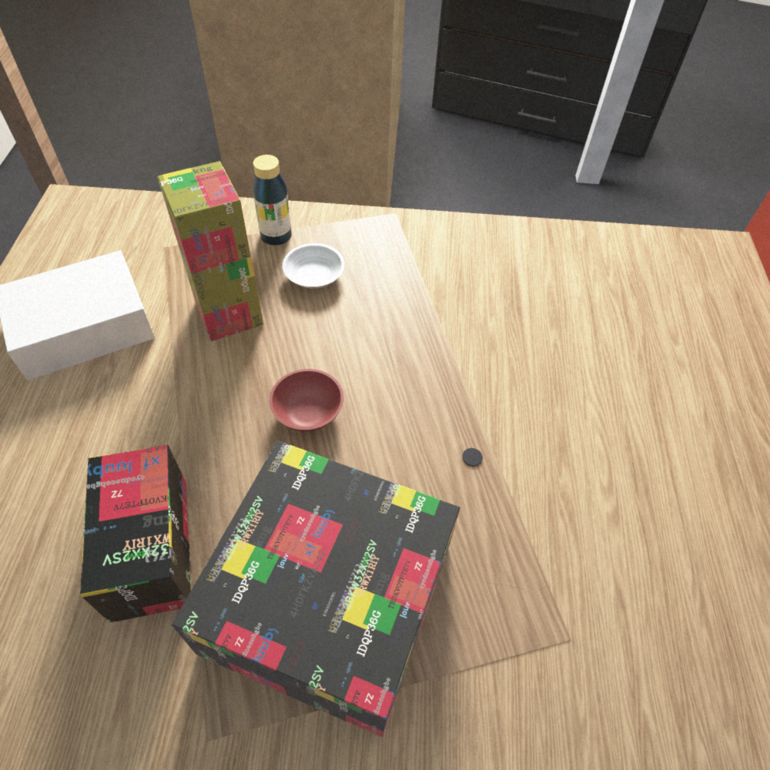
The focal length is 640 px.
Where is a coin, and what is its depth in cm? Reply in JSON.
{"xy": [472, 456], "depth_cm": 66.6}
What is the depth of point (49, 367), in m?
0.71
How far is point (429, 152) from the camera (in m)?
2.33
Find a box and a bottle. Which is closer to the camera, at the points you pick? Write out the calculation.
Box: pixel (321, 585), depth: about 49.5 cm
Bottle: pixel (271, 201), depth: about 79.2 cm
Compare the depths: 49.5 < 79.2
Answer: box
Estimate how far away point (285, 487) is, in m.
0.54
